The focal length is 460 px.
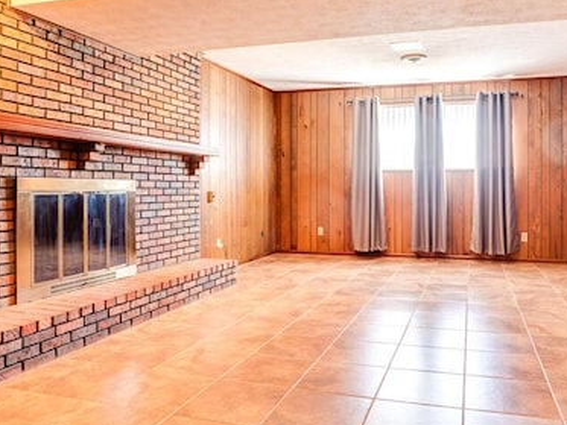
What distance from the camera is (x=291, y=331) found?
3.10 meters

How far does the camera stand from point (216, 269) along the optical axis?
14.0ft

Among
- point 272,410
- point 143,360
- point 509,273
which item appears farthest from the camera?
point 509,273

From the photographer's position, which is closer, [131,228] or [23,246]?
[23,246]

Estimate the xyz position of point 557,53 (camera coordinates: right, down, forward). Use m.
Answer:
(2.83, -1.65, 4.44)

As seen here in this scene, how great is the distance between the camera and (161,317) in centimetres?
350

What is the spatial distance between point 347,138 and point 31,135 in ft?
14.2

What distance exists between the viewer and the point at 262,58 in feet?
16.3

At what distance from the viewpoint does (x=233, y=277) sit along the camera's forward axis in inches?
179

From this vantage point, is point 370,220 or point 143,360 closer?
point 143,360

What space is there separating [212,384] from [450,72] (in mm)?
4599

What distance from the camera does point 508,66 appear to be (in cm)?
498

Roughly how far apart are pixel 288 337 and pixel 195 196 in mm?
2207

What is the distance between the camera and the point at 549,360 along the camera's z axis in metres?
2.43

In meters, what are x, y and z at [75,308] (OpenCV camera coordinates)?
(-1.19, 0.55, 2.87)

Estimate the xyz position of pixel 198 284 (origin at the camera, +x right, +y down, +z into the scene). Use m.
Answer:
(-0.69, 0.60, 4.02)

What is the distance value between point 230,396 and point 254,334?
0.89 metres

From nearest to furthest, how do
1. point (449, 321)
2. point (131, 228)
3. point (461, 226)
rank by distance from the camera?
point (449, 321) < point (131, 228) < point (461, 226)

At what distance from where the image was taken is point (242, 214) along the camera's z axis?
5.96 metres

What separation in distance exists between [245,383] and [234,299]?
1712 mm

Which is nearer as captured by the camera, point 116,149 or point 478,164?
point 116,149

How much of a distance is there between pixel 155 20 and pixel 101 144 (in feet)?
3.06

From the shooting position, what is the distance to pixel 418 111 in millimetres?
5990
